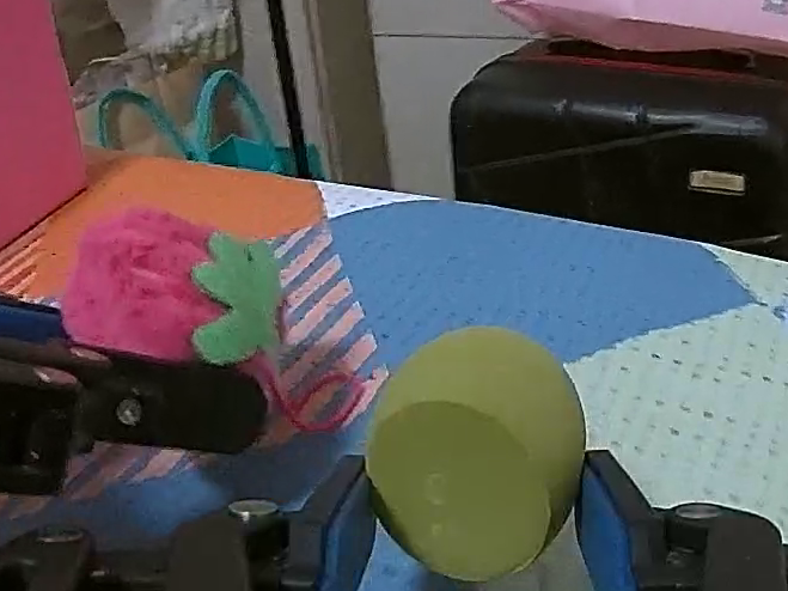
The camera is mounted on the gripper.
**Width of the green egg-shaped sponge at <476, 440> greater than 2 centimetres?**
yes

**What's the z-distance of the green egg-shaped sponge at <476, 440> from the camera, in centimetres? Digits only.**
13.3

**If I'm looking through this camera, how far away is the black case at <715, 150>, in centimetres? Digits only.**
76.8

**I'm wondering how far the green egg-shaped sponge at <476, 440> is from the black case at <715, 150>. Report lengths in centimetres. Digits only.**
68.4

